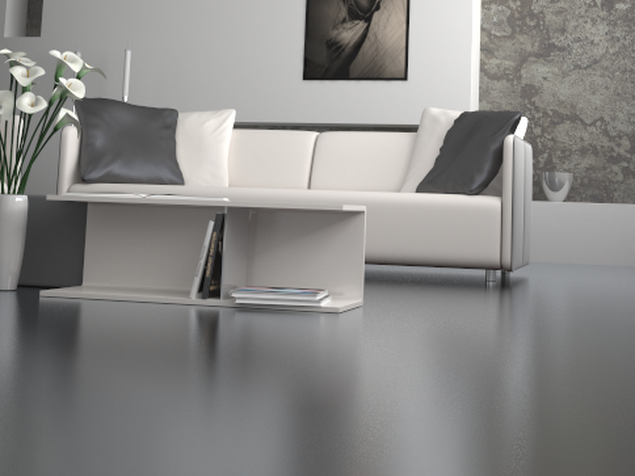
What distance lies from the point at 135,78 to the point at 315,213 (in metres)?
4.87

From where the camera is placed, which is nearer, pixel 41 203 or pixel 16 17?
pixel 41 203

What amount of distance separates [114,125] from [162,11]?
8.56 ft

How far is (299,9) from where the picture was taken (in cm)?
794

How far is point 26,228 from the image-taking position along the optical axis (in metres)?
4.10

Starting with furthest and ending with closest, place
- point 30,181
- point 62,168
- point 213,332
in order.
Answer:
point 30,181
point 62,168
point 213,332

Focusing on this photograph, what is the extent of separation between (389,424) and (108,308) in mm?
1789

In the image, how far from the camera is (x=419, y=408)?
1877 mm

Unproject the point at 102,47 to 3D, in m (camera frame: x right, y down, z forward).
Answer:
(-1.57, -1.39, 8.42)

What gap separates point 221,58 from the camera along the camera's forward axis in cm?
813

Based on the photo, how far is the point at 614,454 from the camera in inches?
61.7

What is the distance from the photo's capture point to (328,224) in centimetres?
376

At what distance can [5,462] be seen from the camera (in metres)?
1.43

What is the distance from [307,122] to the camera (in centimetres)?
794

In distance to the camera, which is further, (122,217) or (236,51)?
(236,51)

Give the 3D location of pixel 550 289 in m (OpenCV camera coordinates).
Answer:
(0.97, 0.21, 4.84)

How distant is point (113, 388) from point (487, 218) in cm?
338

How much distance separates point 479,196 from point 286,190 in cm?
90

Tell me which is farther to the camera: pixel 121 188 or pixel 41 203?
pixel 121 188

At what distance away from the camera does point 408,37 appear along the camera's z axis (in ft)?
25.3

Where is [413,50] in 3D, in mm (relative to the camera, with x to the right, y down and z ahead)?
(649, -1257, 7695)

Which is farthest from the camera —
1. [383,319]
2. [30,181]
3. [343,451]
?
[30,181]

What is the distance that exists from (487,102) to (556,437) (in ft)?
20.7
